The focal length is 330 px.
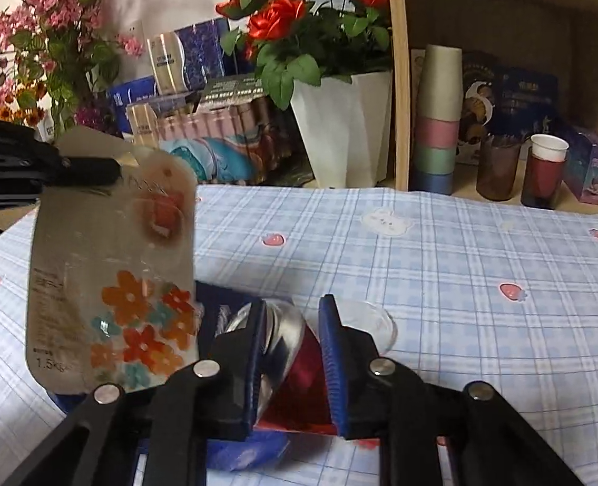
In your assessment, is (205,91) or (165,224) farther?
(205,91)

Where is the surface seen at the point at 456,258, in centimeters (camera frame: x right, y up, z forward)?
(16.7, -1.8, 31.8)

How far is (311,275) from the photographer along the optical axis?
323mm

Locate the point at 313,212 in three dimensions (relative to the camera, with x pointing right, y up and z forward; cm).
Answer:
(1.9, 4.0, 42.6)

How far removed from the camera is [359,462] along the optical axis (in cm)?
16.8

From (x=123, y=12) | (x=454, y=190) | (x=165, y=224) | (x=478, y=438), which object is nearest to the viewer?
(x=478, y=438)

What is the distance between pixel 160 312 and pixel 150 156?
10.6 cm

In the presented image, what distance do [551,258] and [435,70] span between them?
0.925 ft

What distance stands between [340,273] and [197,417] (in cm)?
26.7

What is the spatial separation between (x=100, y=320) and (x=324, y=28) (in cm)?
39.7

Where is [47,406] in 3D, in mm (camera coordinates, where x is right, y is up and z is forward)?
(-221, -149, 195)

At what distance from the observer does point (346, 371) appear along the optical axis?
0.080m

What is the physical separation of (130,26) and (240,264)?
967mm

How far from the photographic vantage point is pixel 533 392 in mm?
178

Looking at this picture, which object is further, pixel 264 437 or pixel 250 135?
pixel 250 135

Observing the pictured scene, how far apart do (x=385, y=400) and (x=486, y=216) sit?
1.263ft

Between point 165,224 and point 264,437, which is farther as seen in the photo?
point 165,224

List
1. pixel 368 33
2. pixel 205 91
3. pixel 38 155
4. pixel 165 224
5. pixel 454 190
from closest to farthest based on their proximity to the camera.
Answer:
pixel 38 155 → pixel 165 224 → pixel 368 33 → pixel 454 190 → pixel 205 91

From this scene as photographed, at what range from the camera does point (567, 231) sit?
327 mm

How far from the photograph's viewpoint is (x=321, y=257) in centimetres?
34.6

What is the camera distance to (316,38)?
0.353m

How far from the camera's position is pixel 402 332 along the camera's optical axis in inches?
9.87

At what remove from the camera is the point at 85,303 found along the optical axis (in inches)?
6.33
